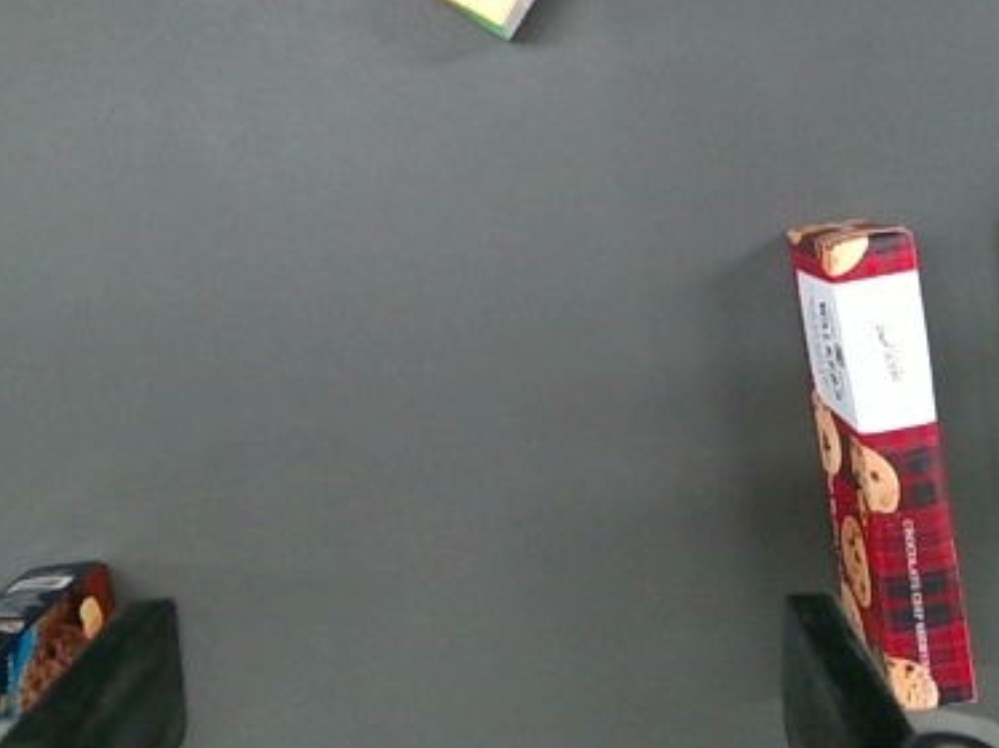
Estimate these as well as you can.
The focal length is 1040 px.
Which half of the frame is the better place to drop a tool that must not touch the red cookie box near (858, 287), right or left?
left

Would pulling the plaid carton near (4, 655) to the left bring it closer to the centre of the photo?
no

